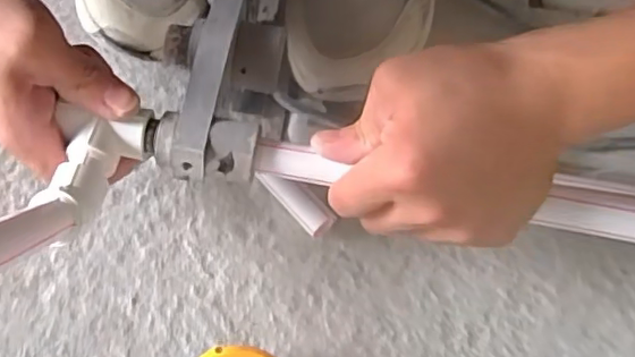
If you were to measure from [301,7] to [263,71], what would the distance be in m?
0.097

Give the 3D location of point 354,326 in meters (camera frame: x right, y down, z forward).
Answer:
(0.022, 0.092, 0.398)

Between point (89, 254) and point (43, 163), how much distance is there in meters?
0.082

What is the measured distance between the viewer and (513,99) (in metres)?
0.318

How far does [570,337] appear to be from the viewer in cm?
41.8

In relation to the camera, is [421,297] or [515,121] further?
[421,297]

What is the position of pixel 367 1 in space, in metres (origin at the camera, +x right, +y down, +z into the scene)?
(0.034, -0.126, 0.481)

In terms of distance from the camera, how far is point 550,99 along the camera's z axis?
1.057 feet

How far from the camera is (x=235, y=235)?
0.417 m

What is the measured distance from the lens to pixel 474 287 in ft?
1.395

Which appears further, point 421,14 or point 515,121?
point 421,14

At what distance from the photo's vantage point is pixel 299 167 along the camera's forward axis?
355mm

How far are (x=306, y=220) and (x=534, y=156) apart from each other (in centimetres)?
14.1

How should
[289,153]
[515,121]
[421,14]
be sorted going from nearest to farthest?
1. [515,121]
2. [289,153]
3. [421,14]

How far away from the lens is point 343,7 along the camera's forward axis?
479mm

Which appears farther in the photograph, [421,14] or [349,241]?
[421,14]

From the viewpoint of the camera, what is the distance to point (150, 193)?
42.4cm

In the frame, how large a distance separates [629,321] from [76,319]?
1.132 ft

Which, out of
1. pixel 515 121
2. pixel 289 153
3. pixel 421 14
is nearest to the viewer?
pixel 515 121

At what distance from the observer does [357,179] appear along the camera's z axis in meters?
0.329

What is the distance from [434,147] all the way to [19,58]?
209 millimetres

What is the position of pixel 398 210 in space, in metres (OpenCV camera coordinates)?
(0.039, 0.016, 0.325)

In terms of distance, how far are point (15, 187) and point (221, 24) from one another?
17.7 centimetres
